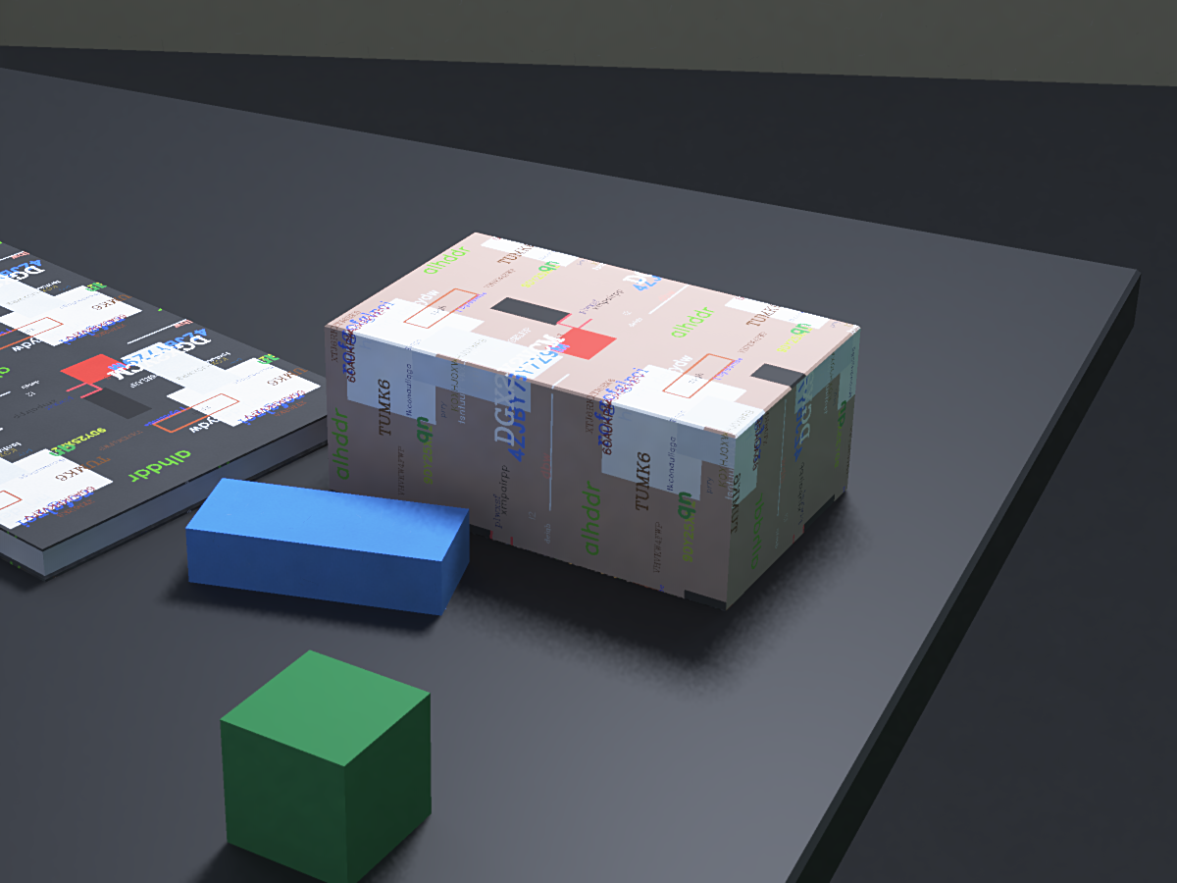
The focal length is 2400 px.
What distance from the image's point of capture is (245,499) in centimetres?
81.5

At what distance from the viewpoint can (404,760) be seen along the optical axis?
673 millimetres

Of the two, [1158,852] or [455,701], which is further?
[1158,852]

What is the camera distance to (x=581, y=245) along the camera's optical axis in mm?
1071

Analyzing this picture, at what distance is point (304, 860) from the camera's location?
0.667 metres

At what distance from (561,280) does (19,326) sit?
231 mm

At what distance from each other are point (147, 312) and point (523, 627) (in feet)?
0.866

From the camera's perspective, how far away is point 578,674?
0.762 meters

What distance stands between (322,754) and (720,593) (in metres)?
0.190

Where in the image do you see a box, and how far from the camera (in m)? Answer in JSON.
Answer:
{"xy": [594, 413], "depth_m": 0.791}

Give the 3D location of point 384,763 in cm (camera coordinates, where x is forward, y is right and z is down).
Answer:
(66.3, -5.6, 8.9)

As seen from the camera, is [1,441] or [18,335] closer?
[1,441]

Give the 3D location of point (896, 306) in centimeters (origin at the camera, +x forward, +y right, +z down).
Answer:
(102.0, 13.1, -5.7)

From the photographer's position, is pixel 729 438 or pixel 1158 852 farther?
pixel 1158 852

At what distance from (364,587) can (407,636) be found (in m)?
0.025

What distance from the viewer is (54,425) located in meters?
0.878

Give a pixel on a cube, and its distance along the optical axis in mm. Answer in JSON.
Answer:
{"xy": [327, 767], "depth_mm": 647}

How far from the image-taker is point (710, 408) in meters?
0.784

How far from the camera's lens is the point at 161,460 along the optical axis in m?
0.855
